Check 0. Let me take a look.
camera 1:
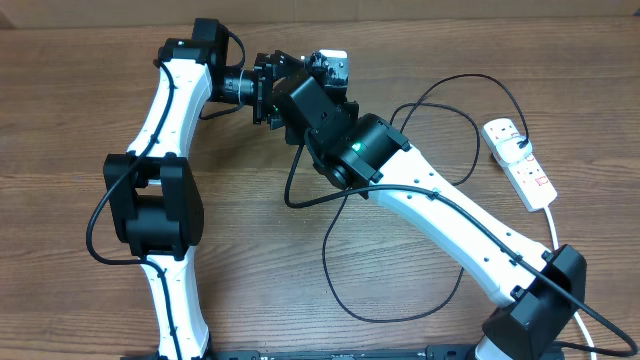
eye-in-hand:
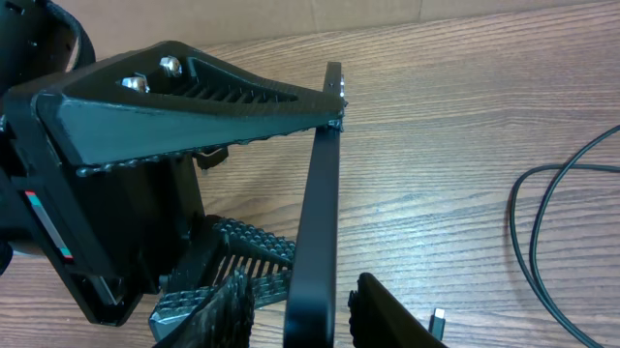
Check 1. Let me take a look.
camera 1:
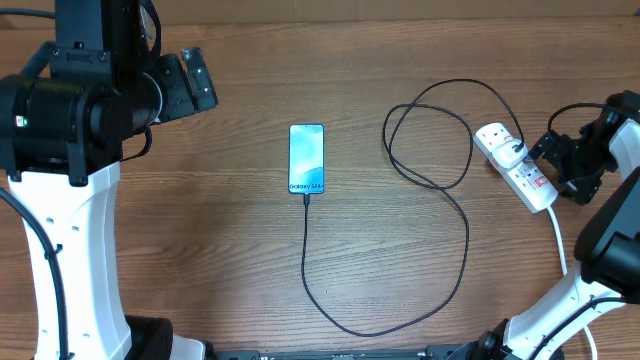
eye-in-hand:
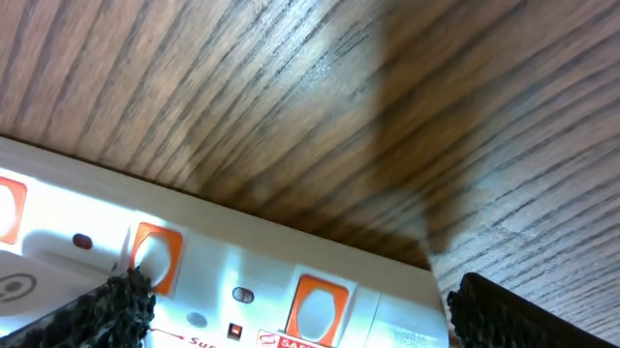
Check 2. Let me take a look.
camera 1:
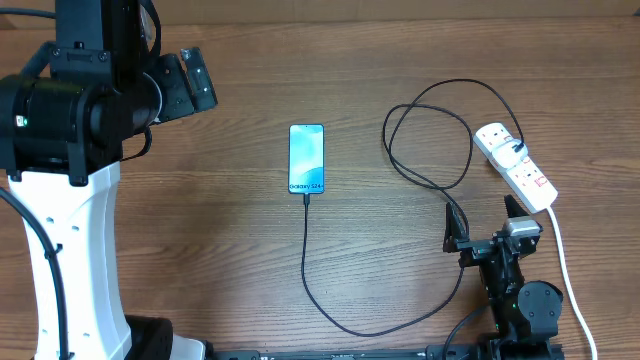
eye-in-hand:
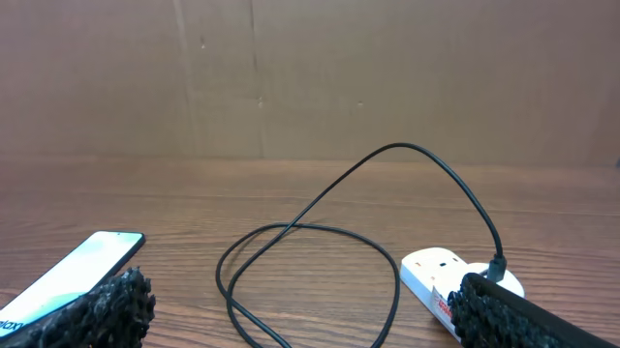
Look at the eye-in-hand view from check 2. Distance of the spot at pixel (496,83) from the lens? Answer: 0.543 m.
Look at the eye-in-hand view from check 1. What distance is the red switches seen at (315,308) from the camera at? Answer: Depth: 0.096 m.
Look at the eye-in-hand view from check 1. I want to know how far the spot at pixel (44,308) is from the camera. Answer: 0.078 m from the camera.
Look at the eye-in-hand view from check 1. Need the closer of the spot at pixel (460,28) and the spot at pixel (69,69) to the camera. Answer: The spot at pixel (460,28) sits closer.
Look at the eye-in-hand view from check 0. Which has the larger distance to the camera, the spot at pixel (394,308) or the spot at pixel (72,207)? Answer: The spot at pixel (72,207) is the farther one.
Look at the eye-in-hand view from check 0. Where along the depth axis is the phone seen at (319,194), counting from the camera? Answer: It's roughly 0.076 m from the lens.
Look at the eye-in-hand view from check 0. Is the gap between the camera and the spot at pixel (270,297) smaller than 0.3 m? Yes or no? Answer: yes
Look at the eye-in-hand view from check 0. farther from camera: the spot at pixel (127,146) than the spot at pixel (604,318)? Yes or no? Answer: no
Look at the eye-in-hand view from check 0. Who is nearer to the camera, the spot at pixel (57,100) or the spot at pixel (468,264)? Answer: That's the spot at pixel (57,100).
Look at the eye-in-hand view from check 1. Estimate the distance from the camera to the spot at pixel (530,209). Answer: 0.096 m from the camera.
